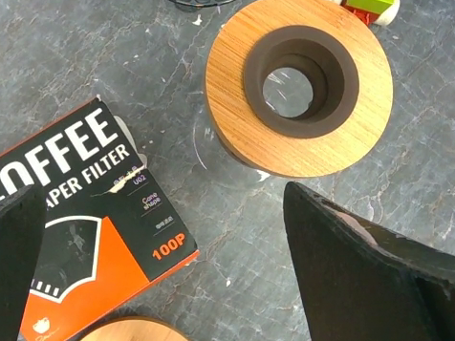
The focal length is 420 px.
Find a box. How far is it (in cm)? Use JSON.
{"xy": [118, 238], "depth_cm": 28.5}
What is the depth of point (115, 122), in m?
0.296
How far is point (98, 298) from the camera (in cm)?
27.8
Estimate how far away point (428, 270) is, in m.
0.074
